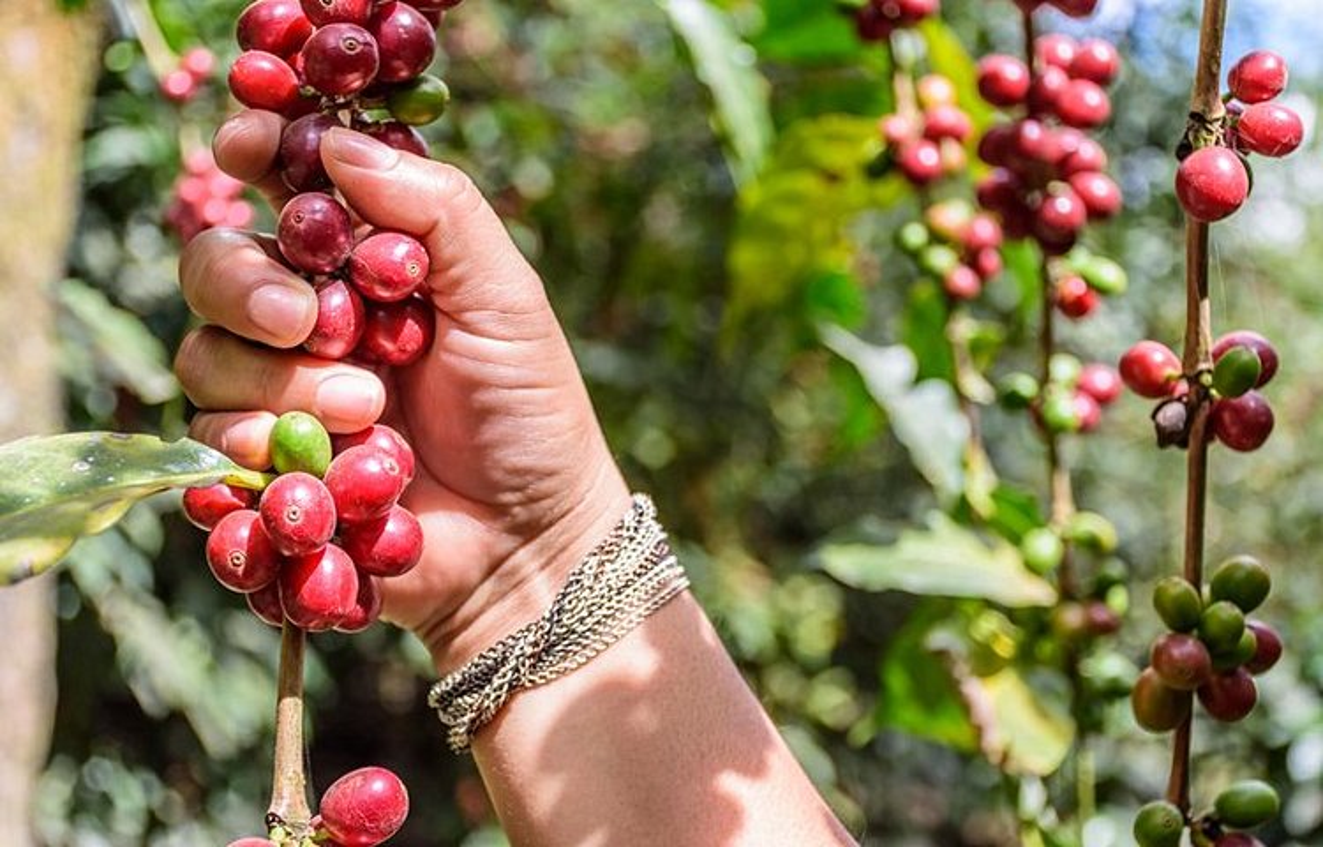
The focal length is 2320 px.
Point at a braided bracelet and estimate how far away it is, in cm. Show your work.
Pixel: (567, 623)
Opposite edges: (445, 726), (665, 542)
Apparent span = √((665 − 445)² + (726 − 542)²) = 287 px
True span ≈ 7.0 cm
Depth = focal length × true span ÷ apparent span = 2320 × 7.0 ÷ 287 = 56.6 cm
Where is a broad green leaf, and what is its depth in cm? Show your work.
Pixel: (941, 567)
Opposite edges: (821, 553), (1050, 584)
Apparent span = √((1050 − 821)² + (584 − 553)²) = 231 px
True span ≈ 6.7 cm
Depth = focal length × true span ÷ apparent span = 2320 × 6.7 ÷ 231 = 67.3 cm
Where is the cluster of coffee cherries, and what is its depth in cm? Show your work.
Pixel: (314, 526)
Opposite edges: (223, 584), (413, 464)
Apparent span = √((413 − 223)² + (584 − 464)²) = 225 px
True span ≈ 4.4 cm
Depth = focal length × true span ÷ apparent span = 2320 × 4.4 ÷ 225 = 45.4 cm
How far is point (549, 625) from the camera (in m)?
0.564
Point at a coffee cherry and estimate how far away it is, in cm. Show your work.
Pixel: (242, 553)
Opposite edges: (230, 514), (254, 590)
Apparent span = √((254 − 230)² + (590 − 514)²) = 80 px
True span ≈ 1.6 cm
Depth = focal length × true span ÷ apparent span = 2320 × 1.6 ÷ 80 = 46.4 cm
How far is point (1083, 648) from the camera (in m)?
0.662
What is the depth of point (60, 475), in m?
0.425
